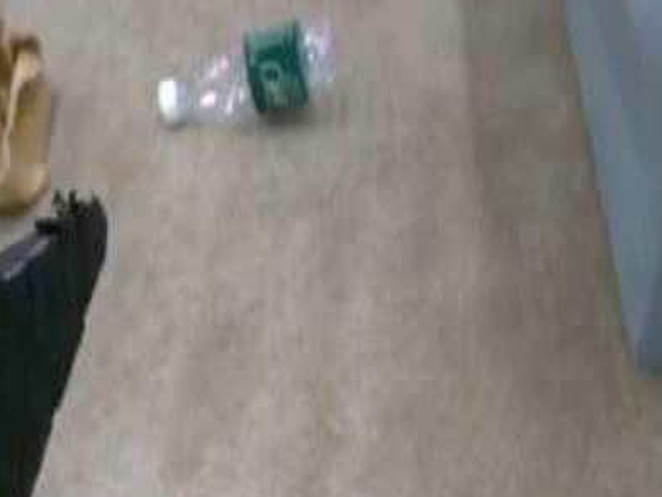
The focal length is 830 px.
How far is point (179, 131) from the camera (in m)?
0.820
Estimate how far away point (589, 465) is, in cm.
59.1
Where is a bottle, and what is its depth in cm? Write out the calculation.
Position in the image: (277, 72)
Edge pixels: (158, 105), (331, 54)
Size in the image = sqrt((331 - 158)**2 + (105 - 54)**2) = 180 px
True size ~ 17.3 cm
Depth = focal length * true size / size in the image = 830 * 17.3 / 180 = 79.8 cm
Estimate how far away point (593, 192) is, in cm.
75.9
